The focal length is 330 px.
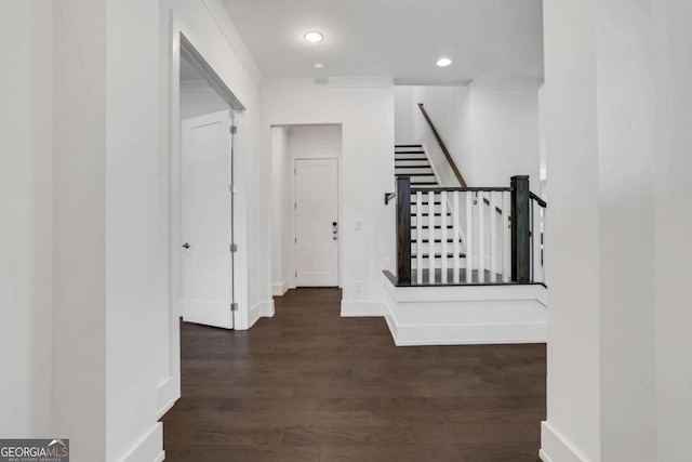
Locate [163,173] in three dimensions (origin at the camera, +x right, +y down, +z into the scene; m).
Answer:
(-1.13, -0.36, 2.03)

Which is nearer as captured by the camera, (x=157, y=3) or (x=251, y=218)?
(x=157, y=3)

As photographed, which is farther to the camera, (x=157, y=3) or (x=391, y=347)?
(x=391, y=347)

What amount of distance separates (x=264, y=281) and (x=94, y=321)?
115 inches

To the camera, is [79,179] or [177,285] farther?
[177,285]

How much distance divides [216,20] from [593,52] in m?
2.73

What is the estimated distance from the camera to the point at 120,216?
4.19 feet

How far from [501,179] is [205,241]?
3.71 metres

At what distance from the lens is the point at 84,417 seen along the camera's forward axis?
118cm

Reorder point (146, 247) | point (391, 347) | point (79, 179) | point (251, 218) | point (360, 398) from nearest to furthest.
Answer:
point (79, 179) → point (146, 247) → point (360, 398) → point (391, 347) → point (251, 218)

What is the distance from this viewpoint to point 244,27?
3068 millimetres

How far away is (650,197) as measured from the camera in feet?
2.56

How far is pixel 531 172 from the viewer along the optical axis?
434cm

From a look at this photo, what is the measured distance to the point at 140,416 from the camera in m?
1.39

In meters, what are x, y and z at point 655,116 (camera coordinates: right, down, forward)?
(0.70, -0.26, 0.74)

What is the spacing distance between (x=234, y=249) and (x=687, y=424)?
341 cm

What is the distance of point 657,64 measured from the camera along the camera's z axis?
729mm

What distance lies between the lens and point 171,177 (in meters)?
2.10

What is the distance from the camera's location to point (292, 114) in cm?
414

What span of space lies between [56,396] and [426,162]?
588cm

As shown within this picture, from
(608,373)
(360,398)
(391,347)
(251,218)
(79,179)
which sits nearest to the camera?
(608,373)

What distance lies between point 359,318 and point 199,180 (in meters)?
2.42

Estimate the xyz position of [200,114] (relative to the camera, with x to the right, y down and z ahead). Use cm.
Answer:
(-186, -149, 419)
